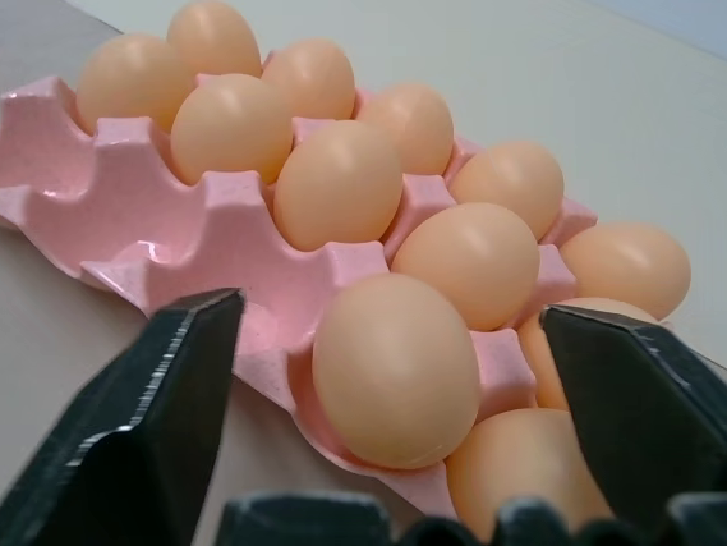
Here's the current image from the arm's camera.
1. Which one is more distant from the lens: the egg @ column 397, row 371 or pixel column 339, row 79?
pixel column 339, row 79
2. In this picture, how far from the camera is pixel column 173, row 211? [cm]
16.4
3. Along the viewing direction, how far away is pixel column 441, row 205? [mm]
171
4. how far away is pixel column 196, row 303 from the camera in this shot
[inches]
3.3
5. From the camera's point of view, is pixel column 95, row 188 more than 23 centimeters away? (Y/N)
N
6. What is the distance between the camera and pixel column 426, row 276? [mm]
146
